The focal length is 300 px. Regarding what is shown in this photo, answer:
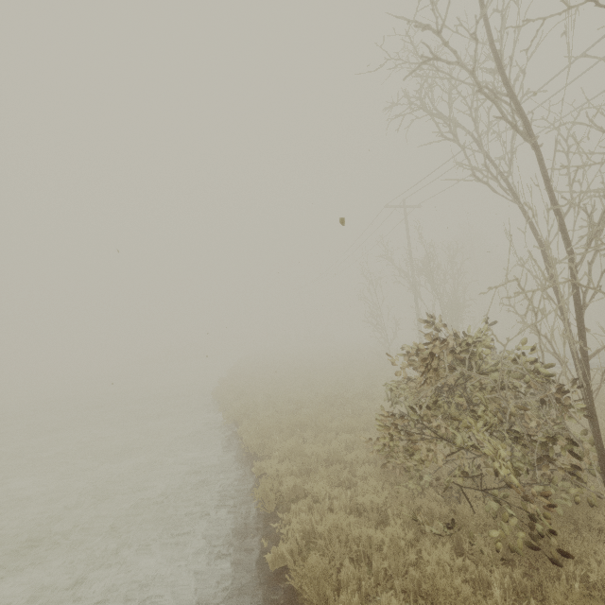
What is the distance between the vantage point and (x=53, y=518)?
25.8ft

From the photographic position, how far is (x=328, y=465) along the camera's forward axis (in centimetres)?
820

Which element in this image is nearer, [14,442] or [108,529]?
[108,529]

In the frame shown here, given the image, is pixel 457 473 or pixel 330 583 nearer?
pixel 330 583

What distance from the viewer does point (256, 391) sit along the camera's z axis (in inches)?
669

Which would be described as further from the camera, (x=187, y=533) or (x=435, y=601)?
(x=187, y=533)

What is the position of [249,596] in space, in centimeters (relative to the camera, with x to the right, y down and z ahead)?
(-81, 449, 461)

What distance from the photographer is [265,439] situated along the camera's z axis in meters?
10.1

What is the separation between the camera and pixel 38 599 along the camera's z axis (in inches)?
211

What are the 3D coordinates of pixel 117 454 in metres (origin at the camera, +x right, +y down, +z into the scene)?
(-7.22, 5.92, 11.81)

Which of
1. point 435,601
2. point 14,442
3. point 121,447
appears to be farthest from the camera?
point 14,442

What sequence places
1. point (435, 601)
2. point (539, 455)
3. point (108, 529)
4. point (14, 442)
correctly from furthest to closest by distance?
point (14, 442)
point (108, 529)
point (539, 455)
point (435, 601)

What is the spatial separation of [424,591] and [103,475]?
10.5m

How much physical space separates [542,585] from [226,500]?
243 inches

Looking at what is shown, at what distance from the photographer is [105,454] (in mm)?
11938

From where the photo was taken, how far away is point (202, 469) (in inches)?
370

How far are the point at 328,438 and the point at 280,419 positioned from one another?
10.7ft

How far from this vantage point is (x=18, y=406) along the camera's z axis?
23.2 meters

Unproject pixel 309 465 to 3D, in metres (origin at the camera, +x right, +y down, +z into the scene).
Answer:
(0.19, 4.42, 8.20)

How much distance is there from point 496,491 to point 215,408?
1457 cm
